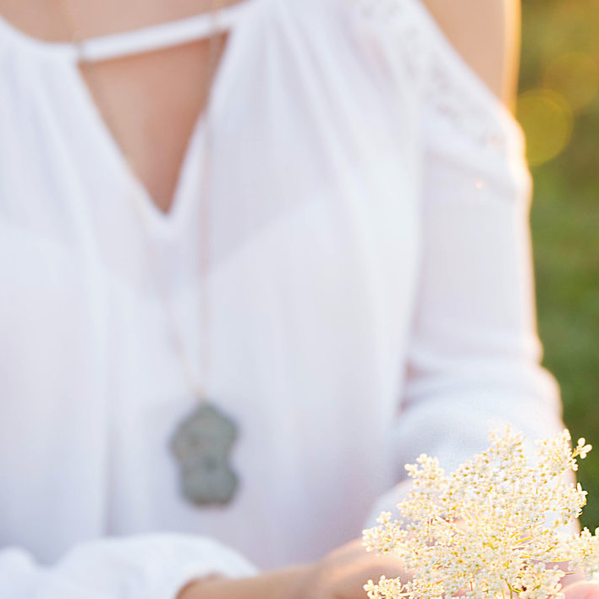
### What's the span of the green stone pendant at (206, 455) along its longest direction? [centimetres] A rough figure will do.
Approx. 5 centimetres.

